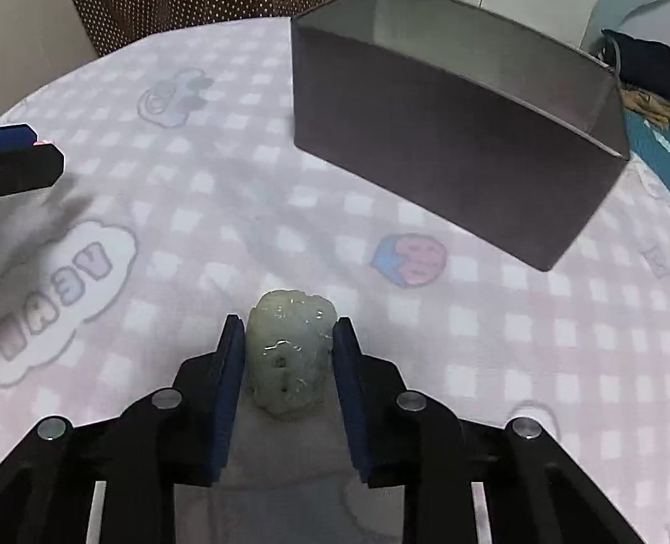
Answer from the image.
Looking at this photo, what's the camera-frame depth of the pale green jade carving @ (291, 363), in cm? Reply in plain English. From the viewpoint of this photo, the pale green jade carving @ (291, 363) is 11.7 cm away.
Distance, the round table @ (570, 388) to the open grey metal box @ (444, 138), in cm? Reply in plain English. The segment joining the round table @ (570, 388) and the open grey metal box @ (444, 138) has a length of 11.1 cm.
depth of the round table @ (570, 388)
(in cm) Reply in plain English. The z-distance from the camera to the round table @ (570, 388) is 12.9 cm.
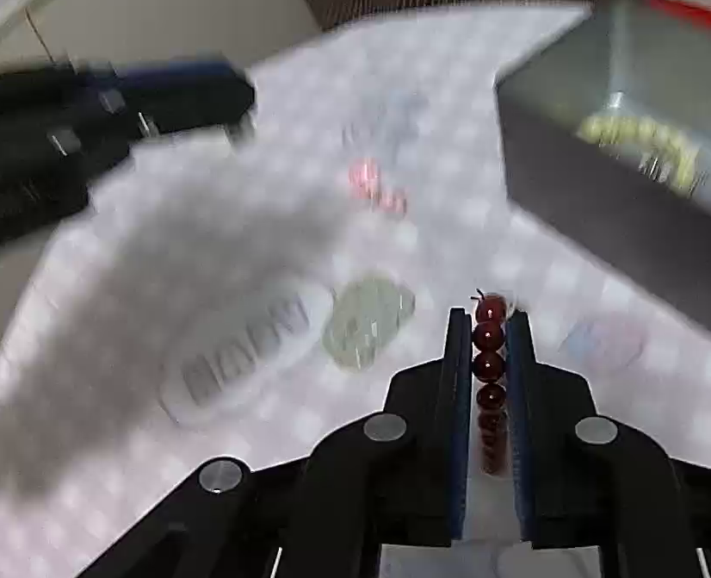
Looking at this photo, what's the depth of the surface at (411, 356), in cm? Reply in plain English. From the viewpoint of this photo, the surface at (411, 356) is 21.5 cm away.
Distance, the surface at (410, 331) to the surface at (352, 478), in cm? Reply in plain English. The segment joining the surface at (410, 331) and the surface at (352, 478) has a length of 15.1 cm.
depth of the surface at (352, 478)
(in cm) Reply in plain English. The z-distance from the camera to the surface at (352, 478) is 7.2 cm.
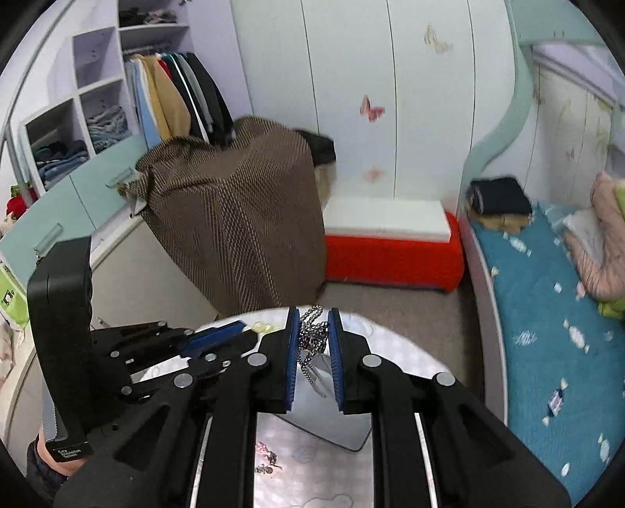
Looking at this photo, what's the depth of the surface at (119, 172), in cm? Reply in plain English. From the viewpoint of this photo, the surface at (119, 172) is 66.4 cm away.
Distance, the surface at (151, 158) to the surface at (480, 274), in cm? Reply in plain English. The segment joining the surface at (151, 158) and the surface at (480, 274) has a length of 138.2 cm.
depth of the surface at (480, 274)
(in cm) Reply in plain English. The z-distance from the camera to the surface at (480, 274) is 81.0 cm.
